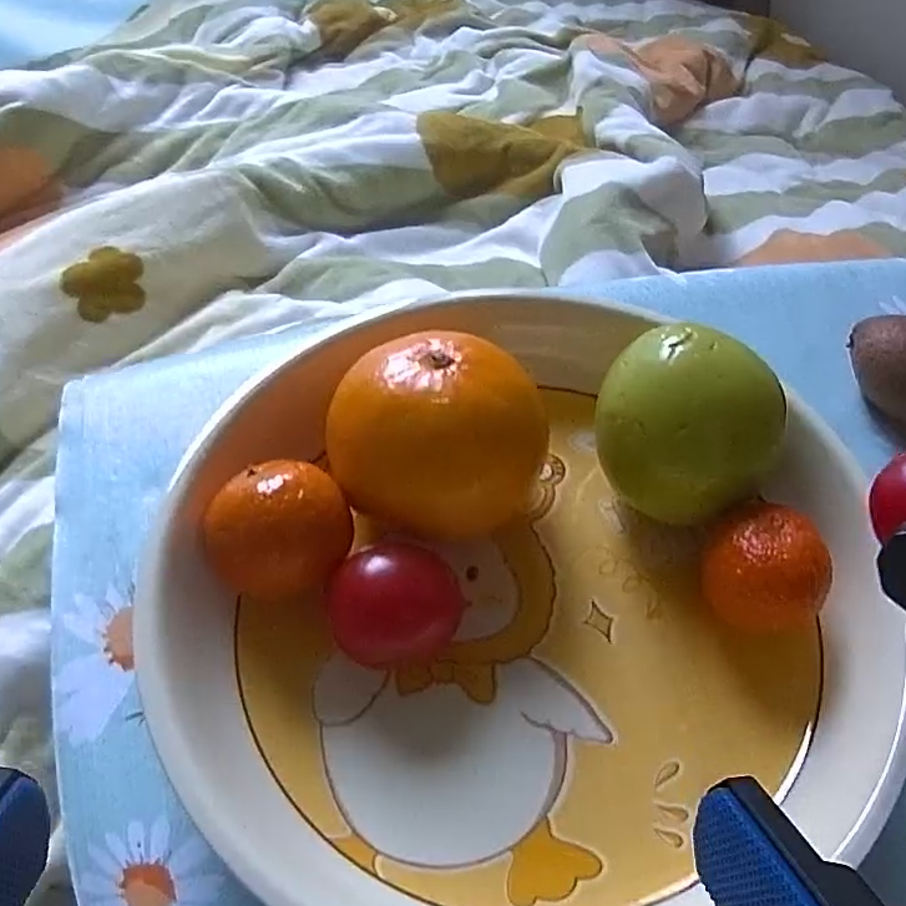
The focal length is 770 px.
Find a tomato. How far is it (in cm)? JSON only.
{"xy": [390, 597], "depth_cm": 17.8}
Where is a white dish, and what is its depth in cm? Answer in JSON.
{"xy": [848, 777], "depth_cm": 15.1}
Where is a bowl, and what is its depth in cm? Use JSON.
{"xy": [474, 828], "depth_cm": 17.1}
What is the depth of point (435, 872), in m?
0.17
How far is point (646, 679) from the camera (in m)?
0.19
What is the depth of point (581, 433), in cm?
23.2
